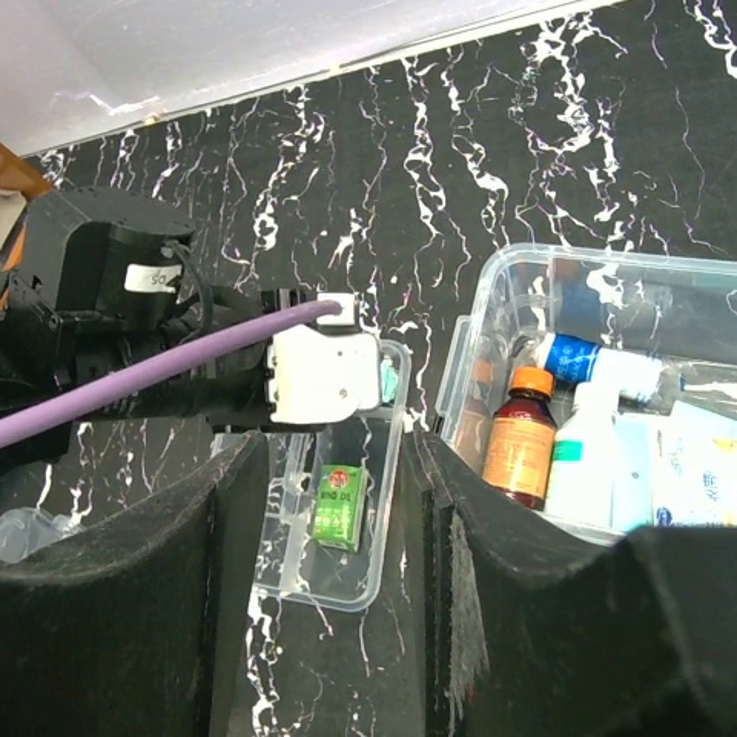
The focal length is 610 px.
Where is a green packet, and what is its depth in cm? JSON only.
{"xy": [340, 505], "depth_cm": 44.7}
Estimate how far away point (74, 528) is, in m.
0.54
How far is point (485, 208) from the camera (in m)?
0.53
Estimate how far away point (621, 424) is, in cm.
39.9
